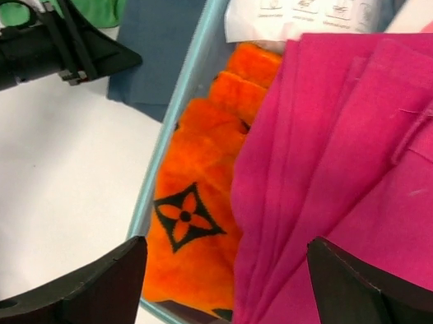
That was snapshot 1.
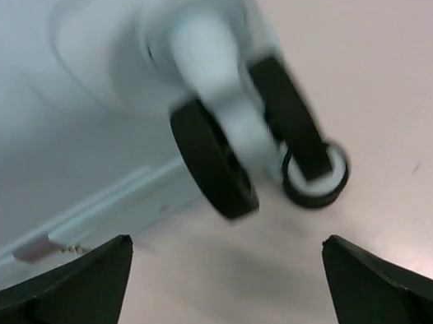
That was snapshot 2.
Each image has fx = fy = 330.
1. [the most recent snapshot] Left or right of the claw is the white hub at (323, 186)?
right
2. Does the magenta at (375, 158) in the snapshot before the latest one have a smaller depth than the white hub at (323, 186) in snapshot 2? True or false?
true
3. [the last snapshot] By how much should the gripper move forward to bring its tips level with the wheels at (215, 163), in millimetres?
about 11mm
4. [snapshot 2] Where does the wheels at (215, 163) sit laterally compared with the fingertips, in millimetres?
left 4mm
